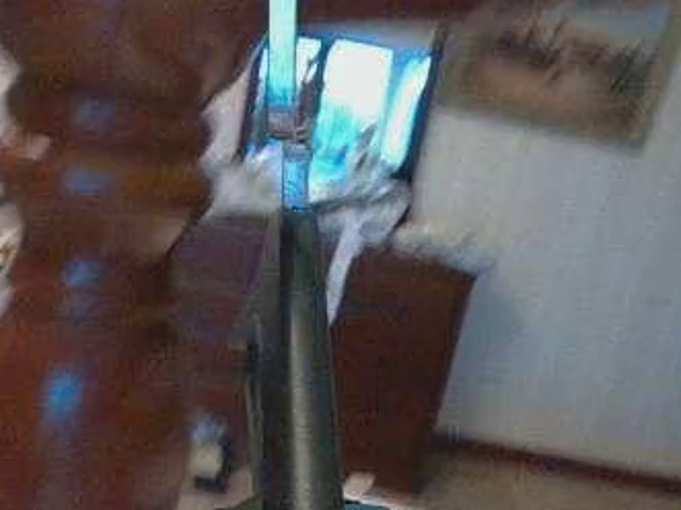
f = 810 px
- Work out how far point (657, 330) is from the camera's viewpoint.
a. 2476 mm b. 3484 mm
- b.
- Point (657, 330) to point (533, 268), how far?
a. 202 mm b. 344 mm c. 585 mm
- c.
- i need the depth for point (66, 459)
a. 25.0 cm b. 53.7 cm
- a.
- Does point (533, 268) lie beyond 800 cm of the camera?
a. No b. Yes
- a.
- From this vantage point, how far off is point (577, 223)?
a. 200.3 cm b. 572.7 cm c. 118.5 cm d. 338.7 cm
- d.
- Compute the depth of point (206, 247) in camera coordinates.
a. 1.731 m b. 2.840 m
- b.
